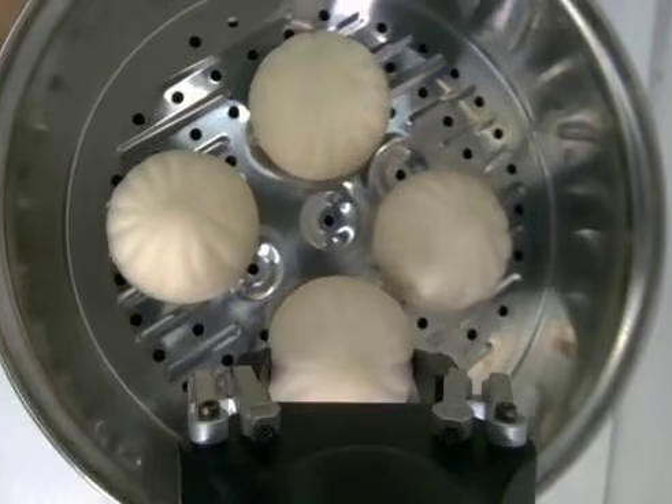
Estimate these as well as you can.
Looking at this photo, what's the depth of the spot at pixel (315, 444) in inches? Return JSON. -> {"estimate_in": 5.5}
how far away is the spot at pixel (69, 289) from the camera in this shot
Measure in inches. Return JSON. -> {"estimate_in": 8.6}
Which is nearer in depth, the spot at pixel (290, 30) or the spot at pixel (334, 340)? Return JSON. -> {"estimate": "spot at pixel (334, 340)"}
